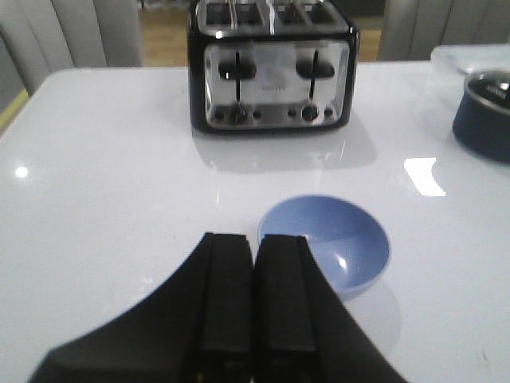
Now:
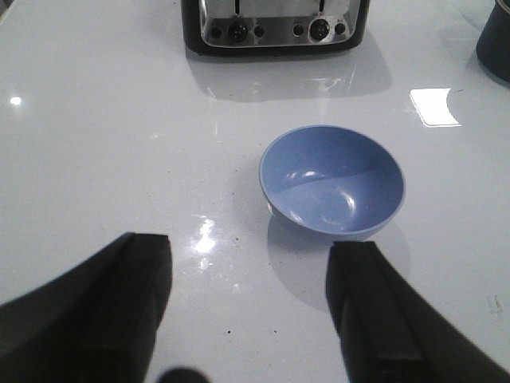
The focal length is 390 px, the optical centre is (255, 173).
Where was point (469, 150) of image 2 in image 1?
[452, 216]
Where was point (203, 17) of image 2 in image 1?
[208, 103]
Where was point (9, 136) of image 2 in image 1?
[29, 207]
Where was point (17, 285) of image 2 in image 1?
[27, 345]
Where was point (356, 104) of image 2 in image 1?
[346, 176]
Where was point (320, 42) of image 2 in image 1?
[312, 124]
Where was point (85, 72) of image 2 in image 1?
[101, 149]
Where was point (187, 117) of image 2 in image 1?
[192, 188]
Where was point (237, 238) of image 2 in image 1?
hidden
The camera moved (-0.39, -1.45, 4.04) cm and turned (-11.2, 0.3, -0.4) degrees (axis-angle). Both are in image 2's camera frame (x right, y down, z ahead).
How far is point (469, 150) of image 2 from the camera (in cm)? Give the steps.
In image 1: (452, 216)
Lens distortion: small
Without the rotation = (452, 216) rotated by (11.2, -0.3, 0.4) degrees = (449, 141)
Disparity in x = 449 - 469 = -20 px
Pixels from centre = 449 - 255 = 194 px
Depth = (focal length * move right - pixels from centre * move ahead) / disparity = (390 * (-0.39) - 194 * 4.04) / (-20) = (-152.1 - 783.76) / (-20) = -935.86 / (-20) = 46.8 cm
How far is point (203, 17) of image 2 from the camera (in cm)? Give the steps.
In image 1: (208, 103)
Lens distortion: small
Without the rotation = (208, 103) rotated by (11.2, -0.3, 0.4) degrees = (204, 20)
Disparity in y = 20 - 17 = 3 px, too small to triangulate
Depth: about 52.9 cm
